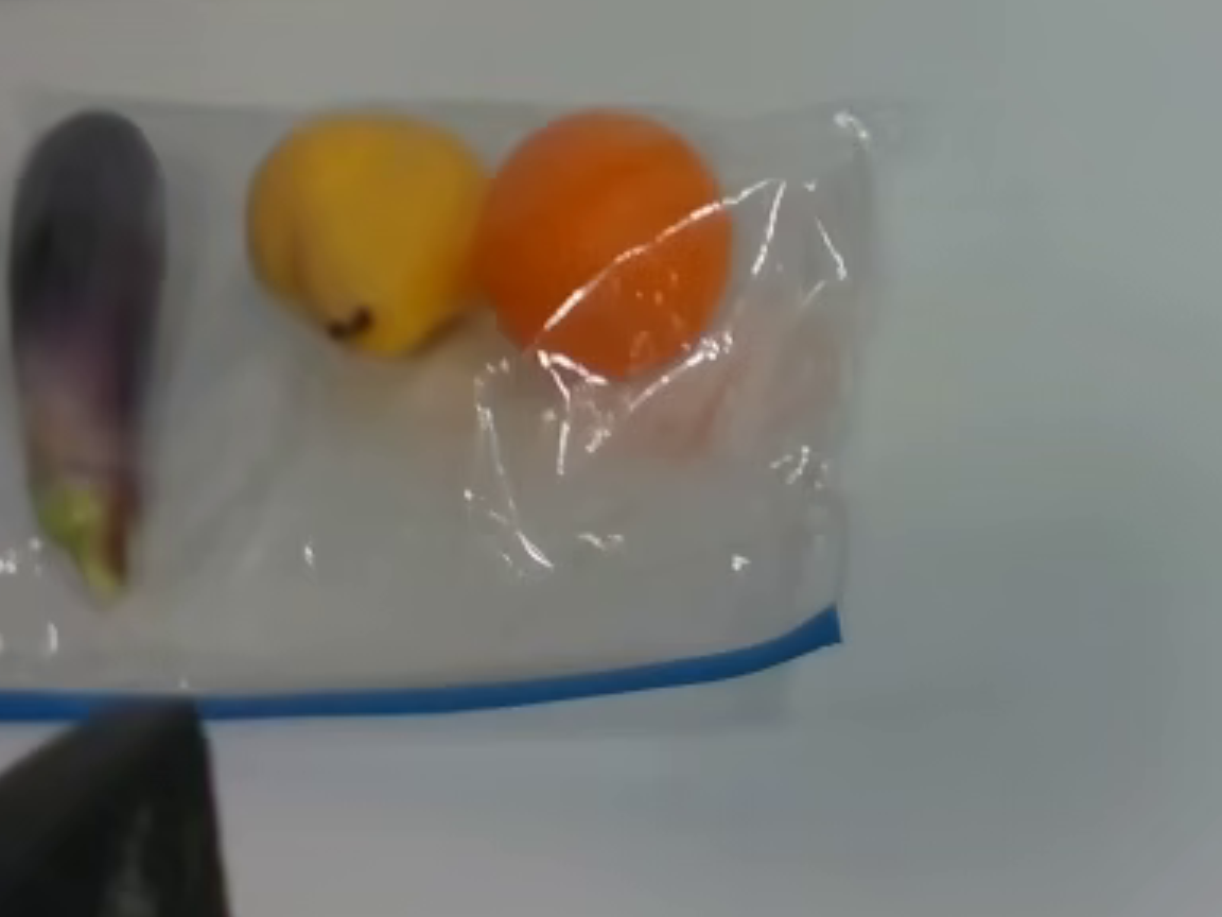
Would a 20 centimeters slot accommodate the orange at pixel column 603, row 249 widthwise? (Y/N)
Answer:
Y.
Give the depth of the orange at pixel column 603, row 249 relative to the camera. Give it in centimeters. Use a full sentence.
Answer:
In camera coordinates, the orange at pixel column 603, row 249 has a depth of 54.9 centimeters.
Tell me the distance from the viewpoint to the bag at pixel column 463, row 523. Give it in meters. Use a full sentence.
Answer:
From where the picture was taken, the bag at pixel column 463, row 523 is about 0.531 meters away.
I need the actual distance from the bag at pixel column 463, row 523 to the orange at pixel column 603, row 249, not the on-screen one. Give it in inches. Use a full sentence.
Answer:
The 3D distance between the bag at pixel column 463, row 523 and the orange at pixel column 603, row 249 comes to 3.4 inches.
